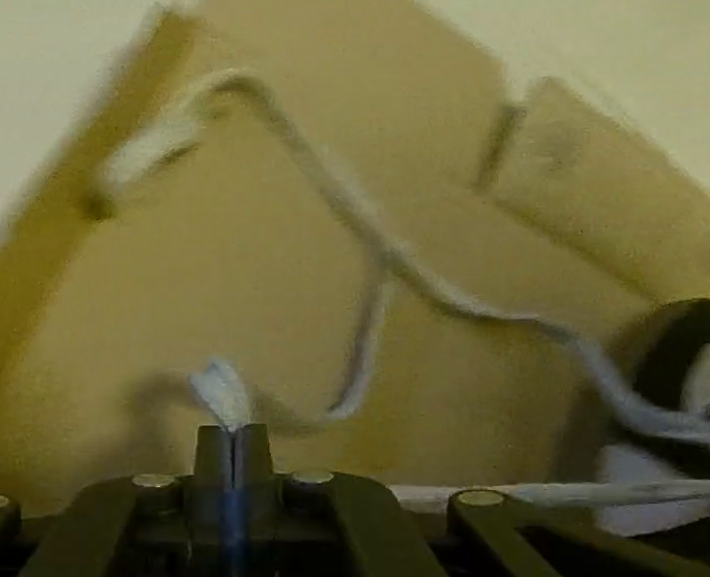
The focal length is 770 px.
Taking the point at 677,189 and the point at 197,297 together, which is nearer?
the point at 197,297

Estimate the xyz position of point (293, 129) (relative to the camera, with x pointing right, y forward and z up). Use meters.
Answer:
(-0.021, 0.269, 0.056)

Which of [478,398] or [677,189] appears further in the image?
[677,189]

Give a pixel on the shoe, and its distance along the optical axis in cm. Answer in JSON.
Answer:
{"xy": [708, 375], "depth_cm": 27.1}

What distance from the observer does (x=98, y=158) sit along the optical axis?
21.6 cm

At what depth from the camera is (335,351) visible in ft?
0.842

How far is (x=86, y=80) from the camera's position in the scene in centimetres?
24.8

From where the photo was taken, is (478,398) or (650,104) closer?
(478,398)

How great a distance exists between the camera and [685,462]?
242mm

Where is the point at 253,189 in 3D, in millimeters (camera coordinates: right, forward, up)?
(-35, 259, 34)

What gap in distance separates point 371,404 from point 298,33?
14.2 centimetres

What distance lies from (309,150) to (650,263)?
170 mm

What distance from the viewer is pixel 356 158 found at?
0.285m

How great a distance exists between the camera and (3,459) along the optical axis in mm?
196

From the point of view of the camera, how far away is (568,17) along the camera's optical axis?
1.295 feet

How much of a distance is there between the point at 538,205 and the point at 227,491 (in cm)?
23.8

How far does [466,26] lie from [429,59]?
5.6 centimetres

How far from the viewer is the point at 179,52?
250 millimetres
